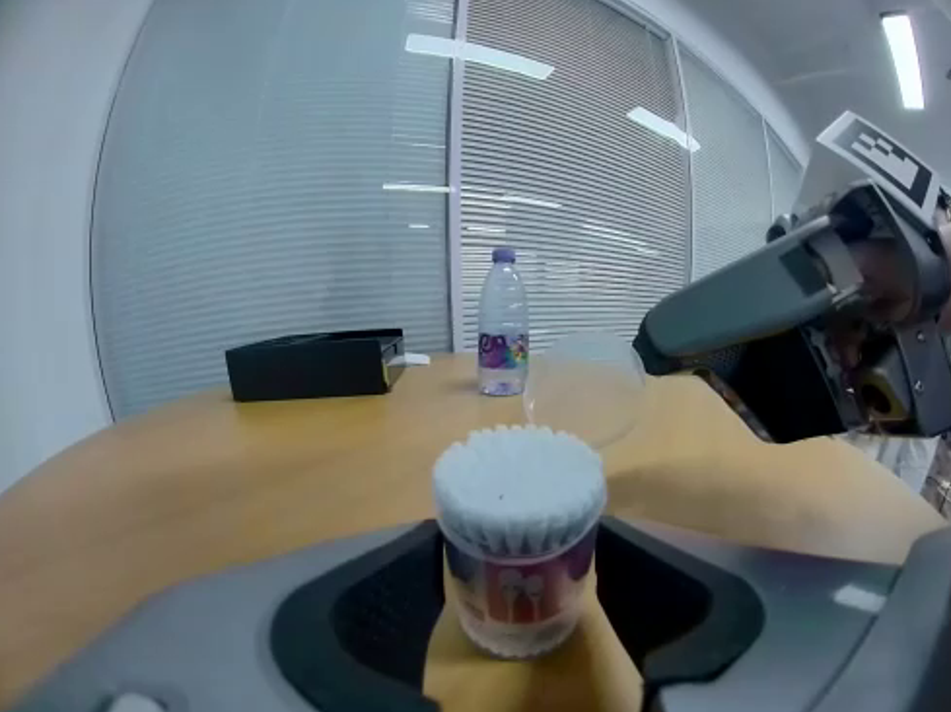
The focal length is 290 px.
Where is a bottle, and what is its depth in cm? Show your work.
Position in the image: (502, 306)
Edge pixels: (479, 320), (528, 320)
Size in pixels = 528 - 479 = 49 px
Real size ≈ 6.5 cm
Distance from the camera = focal length × real size / size in pixels = 290 × 6.5 / 49 = 38.5 cm
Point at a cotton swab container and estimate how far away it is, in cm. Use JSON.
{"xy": [518, 495], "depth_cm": 7.1}
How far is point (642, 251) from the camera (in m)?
1.073
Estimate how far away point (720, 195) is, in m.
1.175
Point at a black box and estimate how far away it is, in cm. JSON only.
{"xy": [329, 364], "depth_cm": 37.7}
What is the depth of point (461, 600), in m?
0.083
